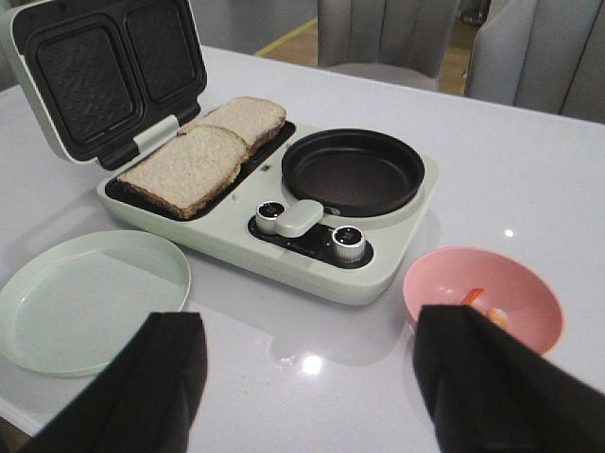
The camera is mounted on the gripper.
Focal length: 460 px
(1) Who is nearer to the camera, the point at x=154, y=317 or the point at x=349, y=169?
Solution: The point at x=154, y=317.
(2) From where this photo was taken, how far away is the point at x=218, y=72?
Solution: 95 cm.
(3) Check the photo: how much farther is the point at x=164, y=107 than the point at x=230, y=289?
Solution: 13 cm.
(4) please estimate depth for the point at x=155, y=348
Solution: 10 cm.
